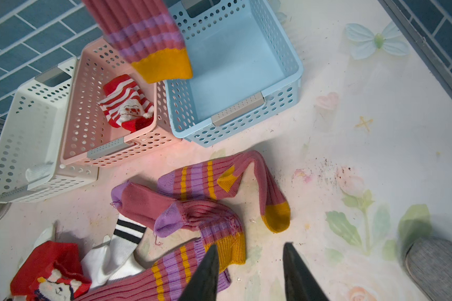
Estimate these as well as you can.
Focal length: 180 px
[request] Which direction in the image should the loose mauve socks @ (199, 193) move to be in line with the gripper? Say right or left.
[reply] right
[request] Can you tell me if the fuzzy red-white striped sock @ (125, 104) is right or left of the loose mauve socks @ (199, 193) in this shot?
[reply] left
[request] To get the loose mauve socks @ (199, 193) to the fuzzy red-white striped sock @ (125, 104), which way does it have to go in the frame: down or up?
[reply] up
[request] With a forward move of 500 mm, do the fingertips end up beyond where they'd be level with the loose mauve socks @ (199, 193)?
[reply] Yes.
